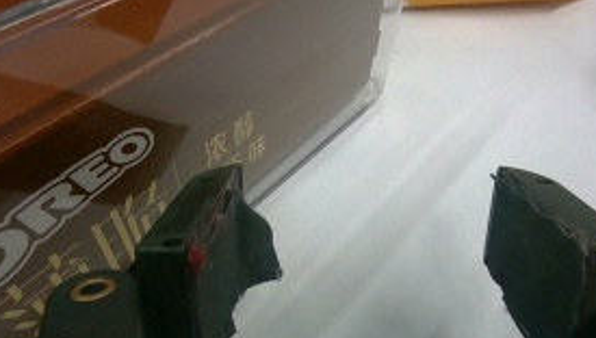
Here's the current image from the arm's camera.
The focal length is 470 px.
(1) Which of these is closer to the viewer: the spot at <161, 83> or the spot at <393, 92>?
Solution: spot at <161, 83>
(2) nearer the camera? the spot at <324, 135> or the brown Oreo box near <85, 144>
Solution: brown Oreo box near <85, 144>
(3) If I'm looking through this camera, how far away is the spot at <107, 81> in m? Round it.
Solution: 0.08
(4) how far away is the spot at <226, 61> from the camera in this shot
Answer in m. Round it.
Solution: 0.10
